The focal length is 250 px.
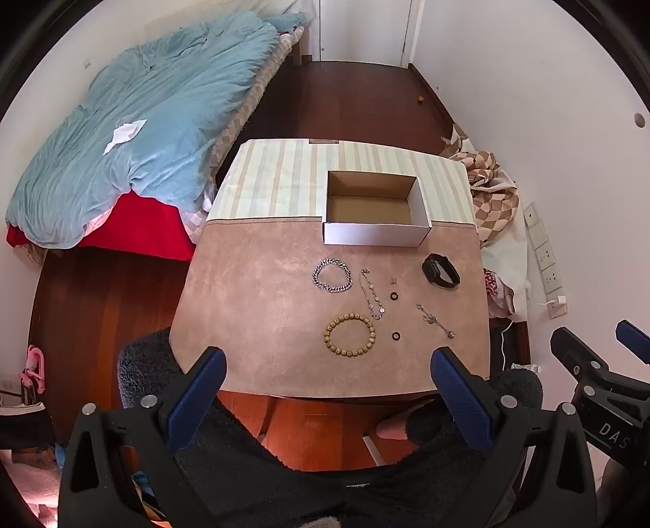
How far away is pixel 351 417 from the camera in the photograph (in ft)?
2.34

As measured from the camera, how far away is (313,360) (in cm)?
37.3

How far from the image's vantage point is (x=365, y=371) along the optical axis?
36.6cm

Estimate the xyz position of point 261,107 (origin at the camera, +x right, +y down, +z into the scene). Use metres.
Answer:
(-0.440, -1.142, 1.372)

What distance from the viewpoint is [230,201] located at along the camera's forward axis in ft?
1.60

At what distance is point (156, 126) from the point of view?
1.296 feet

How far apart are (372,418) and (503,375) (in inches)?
18.93

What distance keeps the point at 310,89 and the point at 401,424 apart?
2.04 metres

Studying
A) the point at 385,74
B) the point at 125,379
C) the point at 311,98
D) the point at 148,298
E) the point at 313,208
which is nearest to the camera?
the point at 125,379

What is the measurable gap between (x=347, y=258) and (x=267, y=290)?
0.15 metres

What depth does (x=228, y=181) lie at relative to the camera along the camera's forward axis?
20.19 inches

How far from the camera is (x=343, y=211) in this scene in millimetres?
476

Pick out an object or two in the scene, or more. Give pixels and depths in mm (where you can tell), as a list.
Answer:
- wooden bead bracelet (349, 334)
- table (264, 308): 404 mm
- thin charm chain (371, 295)
- thin pendant chain (435, 320)
- striped cloth (276, 183): 508 mm
- black smart band (440, 271)

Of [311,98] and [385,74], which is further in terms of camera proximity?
[385,74]

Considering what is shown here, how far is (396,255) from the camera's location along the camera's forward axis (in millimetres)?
444

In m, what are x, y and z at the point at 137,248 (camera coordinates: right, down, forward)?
(-0.656, -0.093, 0.682)

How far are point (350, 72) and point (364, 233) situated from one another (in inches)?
83.23

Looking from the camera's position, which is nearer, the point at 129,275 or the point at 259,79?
the point at 259,79
